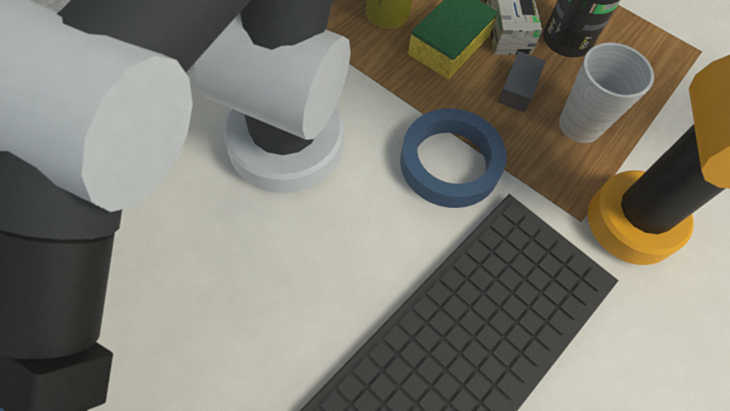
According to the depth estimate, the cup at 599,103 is 21 in from the camera.
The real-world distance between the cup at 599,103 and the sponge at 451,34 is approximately 7 in.
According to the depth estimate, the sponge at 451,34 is 24 in from the camera.
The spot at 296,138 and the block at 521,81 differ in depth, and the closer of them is the spot at 296,138.
